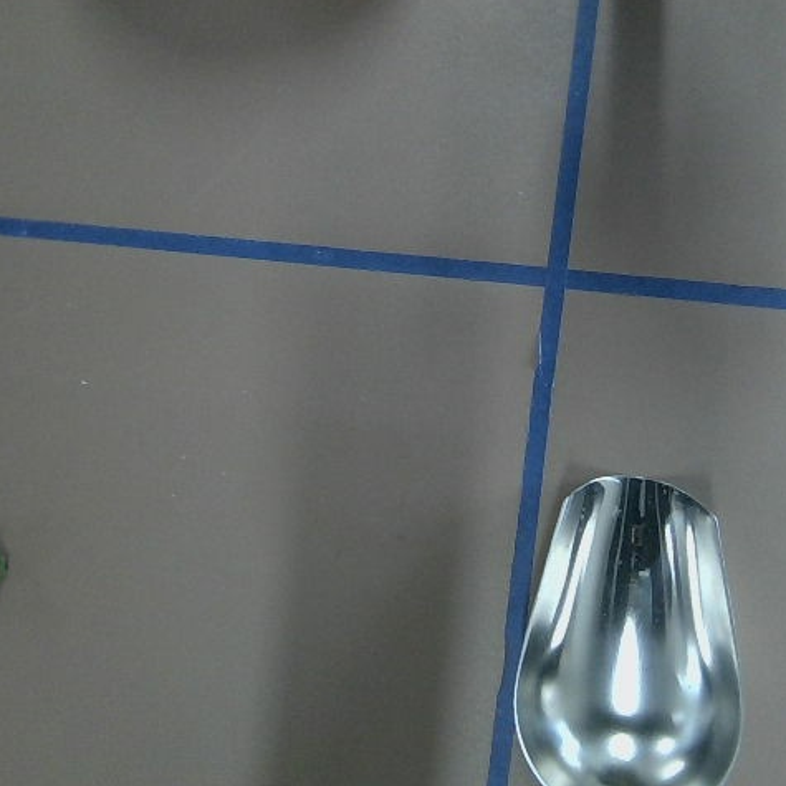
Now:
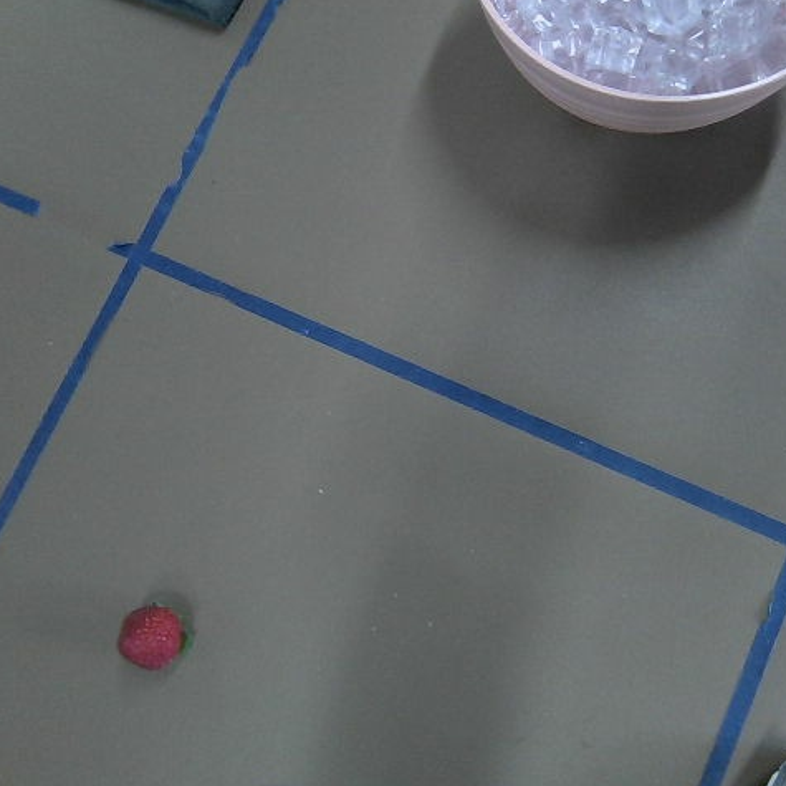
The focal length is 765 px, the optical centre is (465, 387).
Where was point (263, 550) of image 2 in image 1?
[48, 455]
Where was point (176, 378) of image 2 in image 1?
out of view
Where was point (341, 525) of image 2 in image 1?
[114, 407]
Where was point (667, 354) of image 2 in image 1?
[378, 138]
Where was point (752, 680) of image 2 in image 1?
[540, 426]
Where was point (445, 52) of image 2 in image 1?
out of view
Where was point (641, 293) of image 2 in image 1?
[337, 85]
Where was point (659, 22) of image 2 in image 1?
out of view
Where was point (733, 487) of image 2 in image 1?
[476, 247]
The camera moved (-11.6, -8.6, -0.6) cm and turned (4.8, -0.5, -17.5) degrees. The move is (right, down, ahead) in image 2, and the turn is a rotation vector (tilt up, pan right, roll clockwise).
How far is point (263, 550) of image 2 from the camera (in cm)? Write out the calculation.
Same point in image 1: (48, 455)
Lens distortion: small
Without the rotation = (48, 455) rotated by (-4.8, 0.5, 17.5) degrees = (44, 391)
Disparity in x = 44 - 263 = -219 px
Pixels from centre = 44 - 465 = -421 px
Depth = (focal length × move right - pixels from centre × move ahead) / disparity = (765 × (-11.6) - (-421) × (-0.6)) / (-219) = (-8874 - 252.6) / (-219) = -9126.6 / (-219) = 41.7 cm
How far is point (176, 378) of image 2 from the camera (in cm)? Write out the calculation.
Same point in image 1: out of view, so can't triangulate
Depth by eye ≈ 43.4 cm
